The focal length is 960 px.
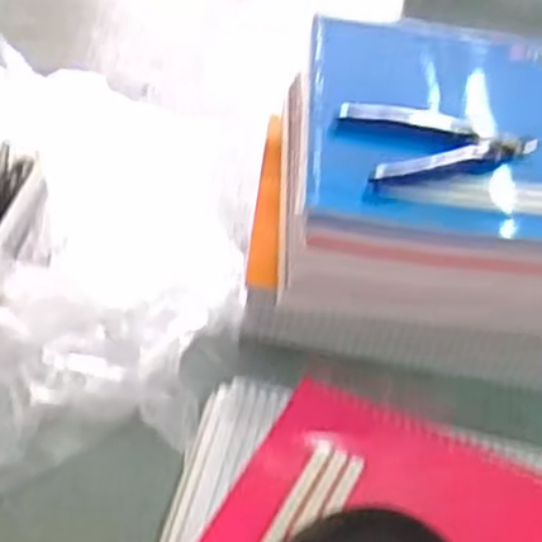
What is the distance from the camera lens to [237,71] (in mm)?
916

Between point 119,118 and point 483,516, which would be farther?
point 119,118

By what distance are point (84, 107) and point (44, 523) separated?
28.1cm

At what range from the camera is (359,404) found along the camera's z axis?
1.761 ft

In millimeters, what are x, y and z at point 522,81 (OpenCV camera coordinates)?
(178, -134, 690)

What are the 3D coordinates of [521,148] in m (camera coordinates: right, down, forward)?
(0.153, -0.074, 0.592)

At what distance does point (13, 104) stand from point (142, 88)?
0.662 ft

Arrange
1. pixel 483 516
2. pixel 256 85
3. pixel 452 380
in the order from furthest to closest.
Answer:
pixel 256 85 → pixel 452 380 → pixel 483 516

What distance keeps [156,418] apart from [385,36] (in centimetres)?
37.2

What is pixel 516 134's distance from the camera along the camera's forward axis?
1.974ft

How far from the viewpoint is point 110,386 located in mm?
498

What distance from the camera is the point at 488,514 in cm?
48.4

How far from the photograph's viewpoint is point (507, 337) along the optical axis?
0.569 metres

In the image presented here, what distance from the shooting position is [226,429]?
0.509 m

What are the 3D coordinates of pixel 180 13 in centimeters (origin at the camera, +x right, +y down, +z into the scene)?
(-9.5, -26.8, 100.8)

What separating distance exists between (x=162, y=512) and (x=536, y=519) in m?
0.191

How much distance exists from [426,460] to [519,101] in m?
0.271

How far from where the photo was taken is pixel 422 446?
1.698 feet

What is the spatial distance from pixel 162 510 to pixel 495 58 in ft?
1.396

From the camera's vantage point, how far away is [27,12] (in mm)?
956

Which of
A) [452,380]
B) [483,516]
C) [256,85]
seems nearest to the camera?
[483,516]

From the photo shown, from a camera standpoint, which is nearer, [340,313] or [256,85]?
[340,313]

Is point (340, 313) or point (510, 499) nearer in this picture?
point (510, 499)
